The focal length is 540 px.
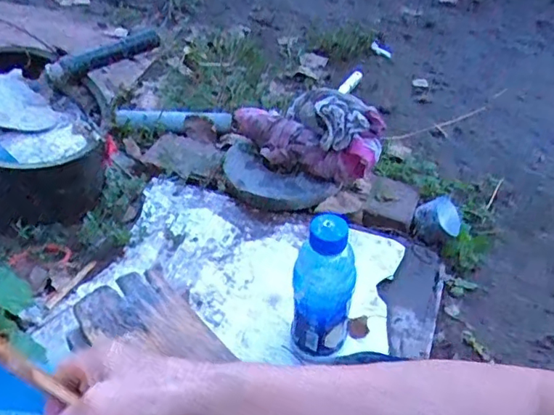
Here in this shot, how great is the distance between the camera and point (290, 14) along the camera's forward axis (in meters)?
1.566

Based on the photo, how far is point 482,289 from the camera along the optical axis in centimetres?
86.1

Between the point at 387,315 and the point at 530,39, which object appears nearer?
the point at 387,315

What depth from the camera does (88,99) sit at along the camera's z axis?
0.814 metres

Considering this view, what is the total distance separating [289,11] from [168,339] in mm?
1214

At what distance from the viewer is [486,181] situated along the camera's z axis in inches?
41.31

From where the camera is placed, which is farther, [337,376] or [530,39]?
[530,39]

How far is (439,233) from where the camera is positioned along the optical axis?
0.870 metres

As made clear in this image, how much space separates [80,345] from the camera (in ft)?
2.022

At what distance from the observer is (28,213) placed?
2.754ft

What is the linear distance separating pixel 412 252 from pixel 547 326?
0.229 m

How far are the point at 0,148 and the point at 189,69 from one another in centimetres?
58.0

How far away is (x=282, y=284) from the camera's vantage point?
30.43 inches

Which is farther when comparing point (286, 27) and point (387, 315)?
point (286, 27)

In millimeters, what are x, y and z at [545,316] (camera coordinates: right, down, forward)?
(414, 168, 826)

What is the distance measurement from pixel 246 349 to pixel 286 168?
32.8cm

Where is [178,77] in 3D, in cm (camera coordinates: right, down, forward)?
(-22.1, -29.2, 122.0)

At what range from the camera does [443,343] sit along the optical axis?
2.509 ft

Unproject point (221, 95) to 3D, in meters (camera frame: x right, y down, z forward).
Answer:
(-0.119, -0.242, 1.171)

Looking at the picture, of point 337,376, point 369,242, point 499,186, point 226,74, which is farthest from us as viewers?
point 226,74

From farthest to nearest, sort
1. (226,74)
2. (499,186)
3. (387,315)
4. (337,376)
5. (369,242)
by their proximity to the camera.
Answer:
(226,74), (499,186), (369,242), (387,315), (337,376)

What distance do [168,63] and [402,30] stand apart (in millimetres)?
636

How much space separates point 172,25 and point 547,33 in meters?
1.048
